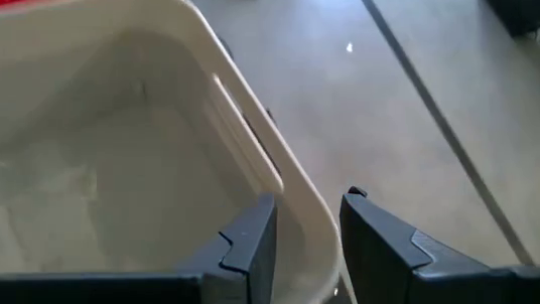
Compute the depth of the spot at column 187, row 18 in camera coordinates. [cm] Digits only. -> 21
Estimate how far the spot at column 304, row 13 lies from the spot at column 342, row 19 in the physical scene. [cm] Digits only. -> 21
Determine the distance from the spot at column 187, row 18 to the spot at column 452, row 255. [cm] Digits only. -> 20
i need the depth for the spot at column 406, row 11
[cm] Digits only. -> 182
